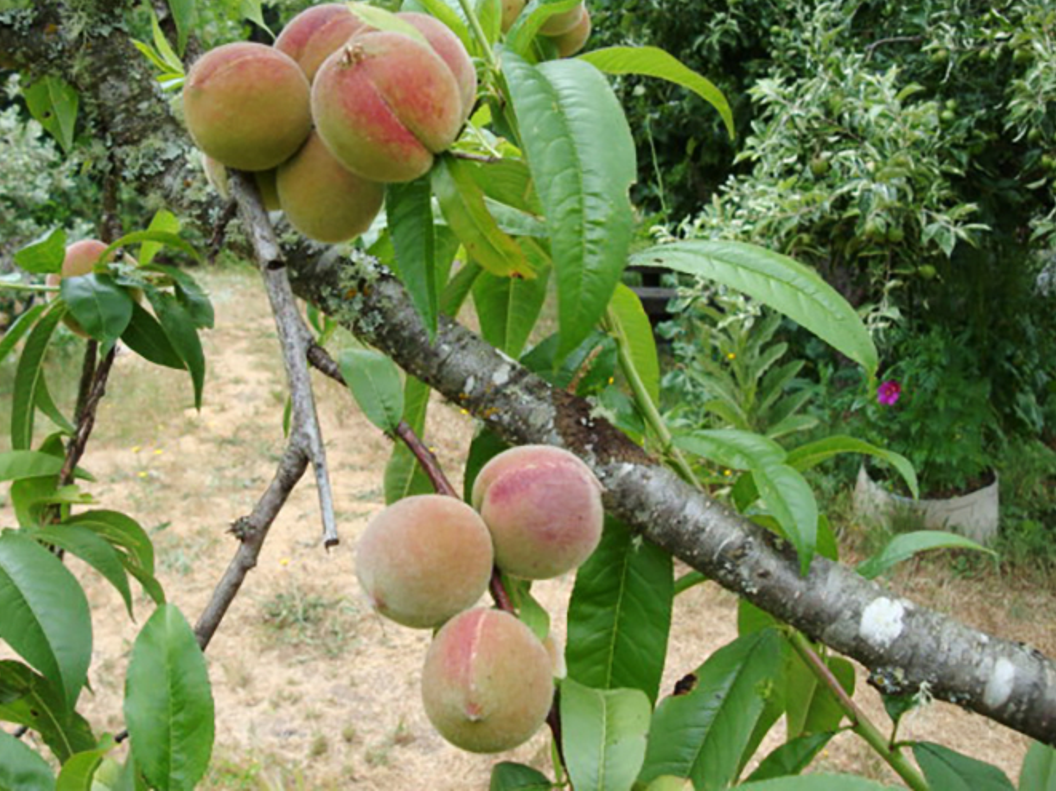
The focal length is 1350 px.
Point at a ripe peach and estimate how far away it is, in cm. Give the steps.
Pixel: (387, 106)
Endpoints: (339, 50), (432, 162)
Span in pixels = sqrt((432 - 339)^2 + (162 - 50)^2) = 146 px
Physical span: about 5.9 cm
Depth = focal length * physical span / span in pixels = 1350 * 5.9 / 146 = 54.6 cm
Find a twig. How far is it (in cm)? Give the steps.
Pixel: (288, 339)
Endpoints: (246, 173), (336, 544)
Span in pixels = sqrt((336 - 246)^2 + (544 - 173)^2) = 382 px
Physical span: about 14.6 cm
Depth = focal length * physical span / span in pixels = 1350 * 14.6 / 382 = 51.6 cm
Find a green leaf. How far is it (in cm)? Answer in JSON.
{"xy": [577, 179], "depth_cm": 52.0}
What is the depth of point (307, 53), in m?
0.614
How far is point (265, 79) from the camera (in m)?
0.572
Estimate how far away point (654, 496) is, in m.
0.637
